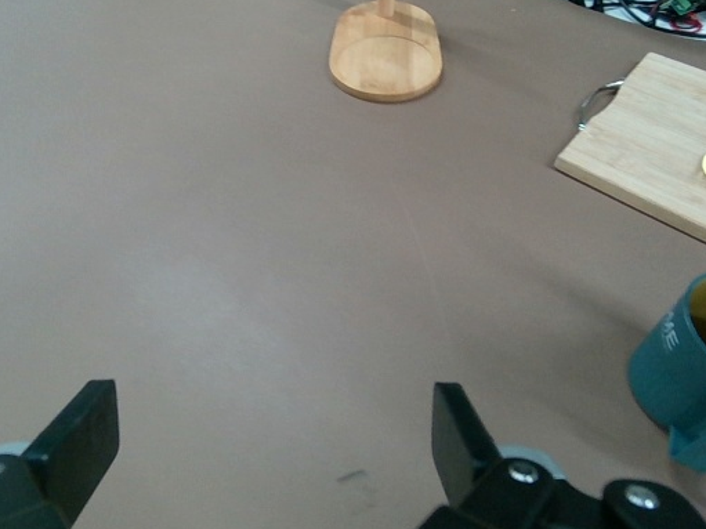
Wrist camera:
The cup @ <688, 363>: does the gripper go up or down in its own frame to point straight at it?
Down
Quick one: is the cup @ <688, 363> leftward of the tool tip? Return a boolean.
False
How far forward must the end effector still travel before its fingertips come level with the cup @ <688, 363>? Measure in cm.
15.9 centimeters
